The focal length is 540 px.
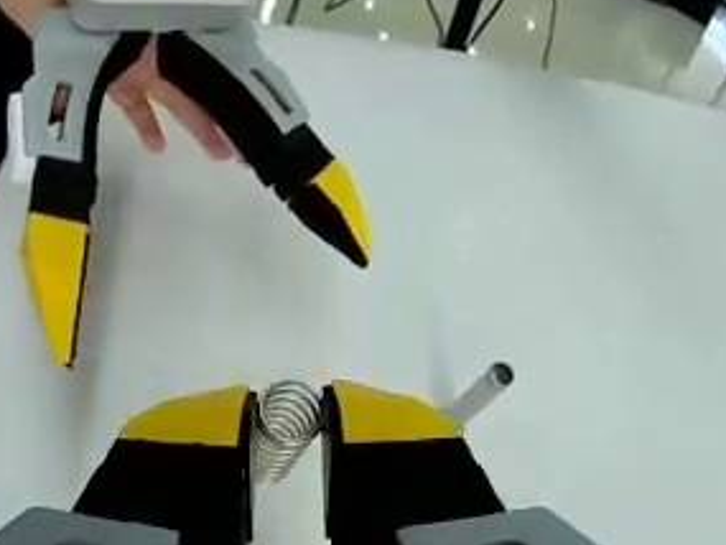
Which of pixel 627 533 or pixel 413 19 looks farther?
pixel 413 19

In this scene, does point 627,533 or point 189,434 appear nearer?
point 189,434

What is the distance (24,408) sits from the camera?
204 mm

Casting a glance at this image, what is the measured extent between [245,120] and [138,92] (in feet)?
0.22

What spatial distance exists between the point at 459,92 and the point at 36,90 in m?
0.38

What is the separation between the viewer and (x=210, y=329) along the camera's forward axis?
26.1 cm

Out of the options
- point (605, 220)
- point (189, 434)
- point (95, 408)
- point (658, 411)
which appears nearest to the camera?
point (189, 434)

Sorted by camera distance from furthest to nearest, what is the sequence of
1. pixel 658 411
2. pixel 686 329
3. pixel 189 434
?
pixel 686 329
pixel 658 411
pixel 189 434

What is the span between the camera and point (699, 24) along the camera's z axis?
3891 mm

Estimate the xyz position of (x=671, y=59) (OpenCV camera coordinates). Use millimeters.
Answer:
(2157, -1272, 3031)

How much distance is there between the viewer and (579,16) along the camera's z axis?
299.7cm

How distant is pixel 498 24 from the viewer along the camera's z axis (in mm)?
2522

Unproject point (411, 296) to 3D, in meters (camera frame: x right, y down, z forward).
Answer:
(0.028, 0.014, 0.307)

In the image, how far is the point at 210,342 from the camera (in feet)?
0.84

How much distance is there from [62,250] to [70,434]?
10.2 cm

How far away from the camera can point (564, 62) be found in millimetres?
2443

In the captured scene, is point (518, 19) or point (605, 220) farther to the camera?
point (518, 19)

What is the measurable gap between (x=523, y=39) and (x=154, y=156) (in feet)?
8.59

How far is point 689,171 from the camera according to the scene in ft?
1.63

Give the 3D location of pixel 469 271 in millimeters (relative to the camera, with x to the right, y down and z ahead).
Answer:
(66, 1, 332)

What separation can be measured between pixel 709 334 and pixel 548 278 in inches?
6.02

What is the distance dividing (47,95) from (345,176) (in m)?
0.13

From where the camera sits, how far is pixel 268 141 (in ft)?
0.75
